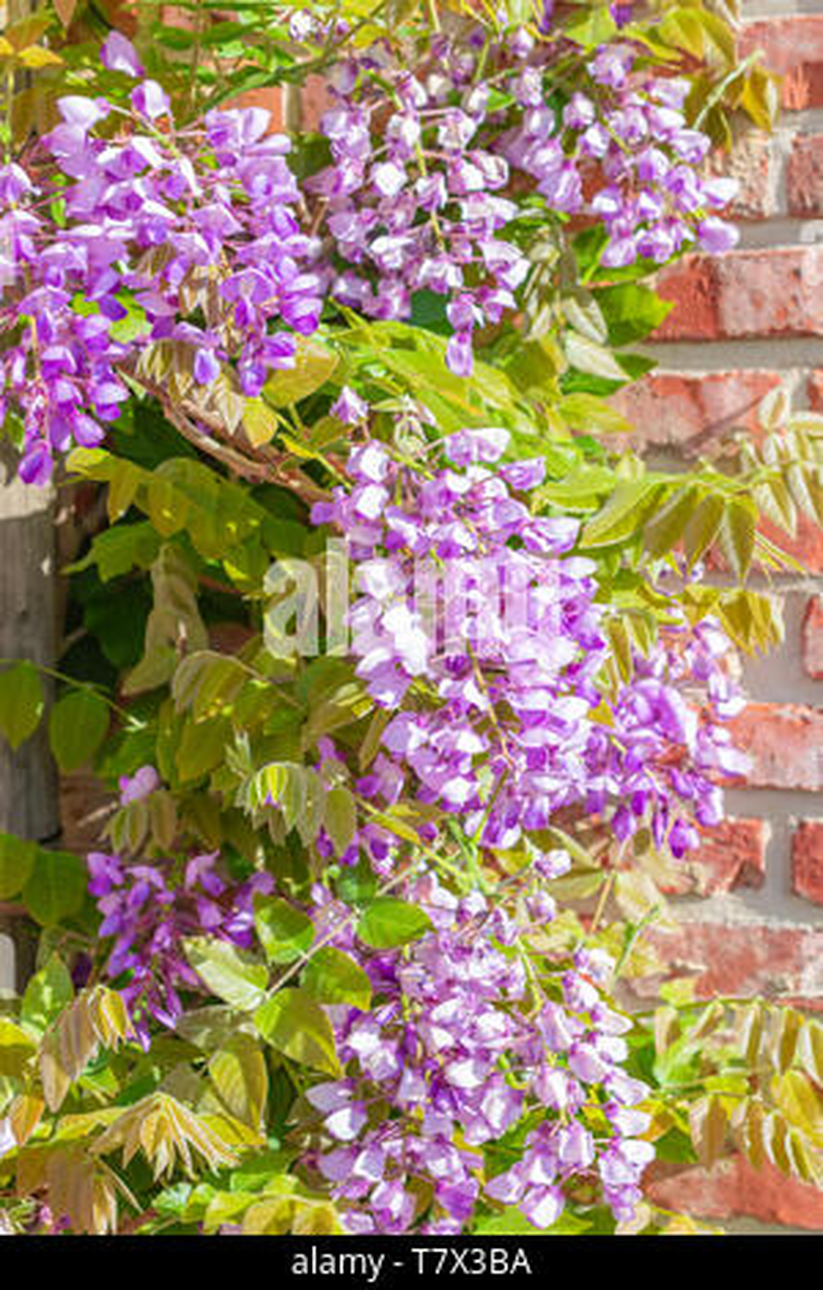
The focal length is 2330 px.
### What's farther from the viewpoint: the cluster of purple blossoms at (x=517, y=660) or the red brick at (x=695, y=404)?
the red brick

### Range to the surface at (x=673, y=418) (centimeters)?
189.0 cm

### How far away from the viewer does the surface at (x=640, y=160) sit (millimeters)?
1749 mm

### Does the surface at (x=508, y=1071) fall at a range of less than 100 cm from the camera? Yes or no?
no

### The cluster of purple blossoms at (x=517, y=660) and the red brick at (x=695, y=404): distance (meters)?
0.478 m

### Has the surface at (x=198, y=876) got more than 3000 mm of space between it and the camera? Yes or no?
no

